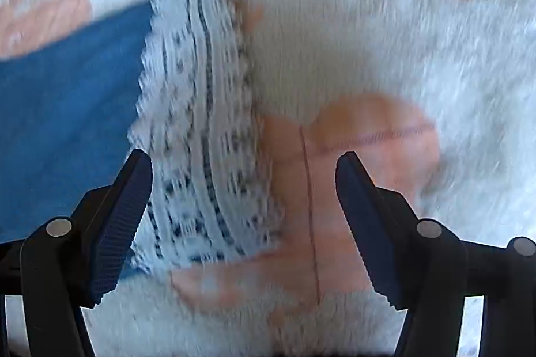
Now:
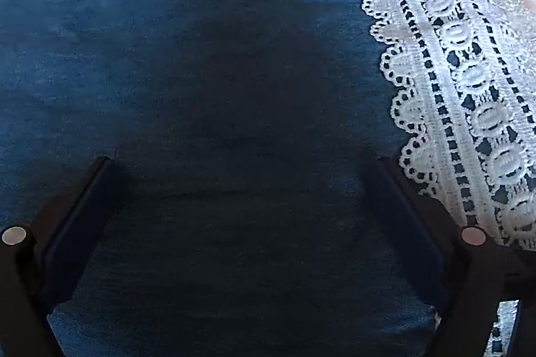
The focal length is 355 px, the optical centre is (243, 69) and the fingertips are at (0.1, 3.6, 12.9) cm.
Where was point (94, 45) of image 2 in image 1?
[29, 106]
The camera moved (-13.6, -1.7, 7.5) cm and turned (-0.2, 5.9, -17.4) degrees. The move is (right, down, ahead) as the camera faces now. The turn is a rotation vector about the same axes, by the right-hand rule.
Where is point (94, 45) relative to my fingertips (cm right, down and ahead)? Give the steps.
Same point in image 1: (29, 106)
Lens distortion: too large to triangulate
Depth by eye ≈ 16.0 cm
Right of the camera ≈ -7.2 cm
Down from the camera ≈ -1.1 cm
From the fingertips = (right, down, depth) − fingertips = (-7.2, -1.1, 16.0) − (0.1, 3.6, 12.9) = (-7.3, -4.7, 3.1) cm
Is that point where the fingertips would close? no
